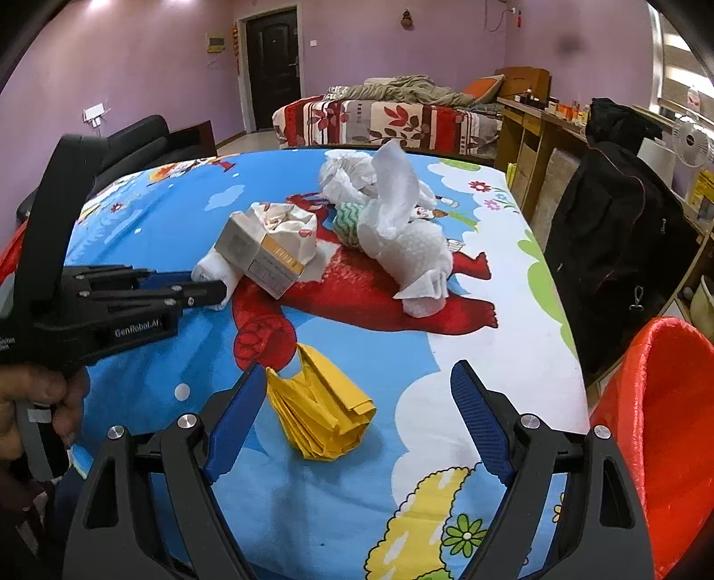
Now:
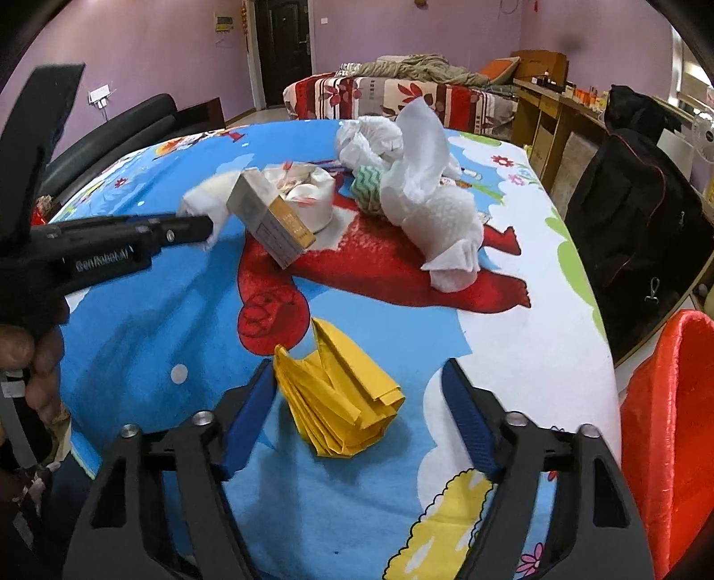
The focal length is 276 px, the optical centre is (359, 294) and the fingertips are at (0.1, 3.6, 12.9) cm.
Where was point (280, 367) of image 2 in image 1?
[270, 385]
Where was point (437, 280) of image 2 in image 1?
[409, 307]
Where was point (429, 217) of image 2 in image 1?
[400, 252]
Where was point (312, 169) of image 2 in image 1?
[290, 208]
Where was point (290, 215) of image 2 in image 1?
[280, 249]
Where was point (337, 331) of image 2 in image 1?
[319, 354]
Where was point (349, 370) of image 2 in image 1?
[328, 386]
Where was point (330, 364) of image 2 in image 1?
[313, 382]
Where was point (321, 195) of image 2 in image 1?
[306, 230]
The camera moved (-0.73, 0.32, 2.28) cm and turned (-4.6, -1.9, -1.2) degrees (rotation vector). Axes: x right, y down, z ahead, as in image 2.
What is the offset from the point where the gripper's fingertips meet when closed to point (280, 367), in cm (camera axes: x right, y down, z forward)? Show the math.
In image 1: (270, 385)
Lens distortion: small
Corrected for the turn = (270, 385) rotated by (4.6, 1.9, 1.2) degrees = (280, 359)
Parallax in y = 359 - 367 = -8 px, too small to triangulate
Depth by eye ≈ 11.5 cm
Right of the camera ≈ -3.5 cm
Down from the camera ≈ 3.2 cm
Offset = (right, down, depth) - fingertips = (-3.5, 3.2, 11.5) - (0.1, 3.6, 12.9) = (-3.6, -0.4, -1.4) cm
If I closed now, would that point be between the fingertips? maybe
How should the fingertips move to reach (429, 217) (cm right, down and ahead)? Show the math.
In image 1: (400, 252)
Lens distortion: too large to triangulate
Depth by eye ≈ 16.0 cm
Right of the camera ≈ 4.3 cm
Down from the camera ≈ -4.7 cm
Offset = (right, down, depth) - fingertips = (4.3, -4.7, 16.0) - (0.1, 3.6, 12.9) = (4.2, -8.3, 3.1) cm
If I closed now, would that point be between the fingertips? no
